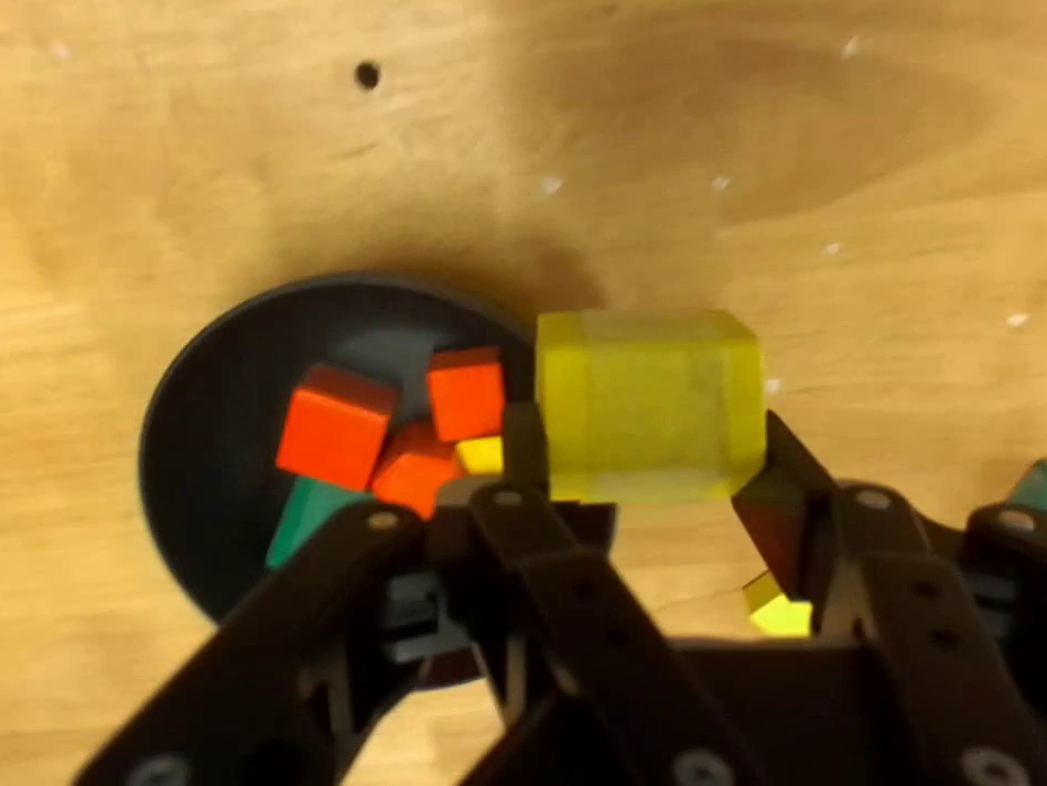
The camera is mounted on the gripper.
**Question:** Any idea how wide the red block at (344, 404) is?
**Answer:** Around 0.038 m.

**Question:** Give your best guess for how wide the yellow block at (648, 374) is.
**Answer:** Around 0.042 m.

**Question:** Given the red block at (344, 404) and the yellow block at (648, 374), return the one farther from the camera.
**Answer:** The red block.

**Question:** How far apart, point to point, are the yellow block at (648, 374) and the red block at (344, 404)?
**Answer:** Around 0.184 m.

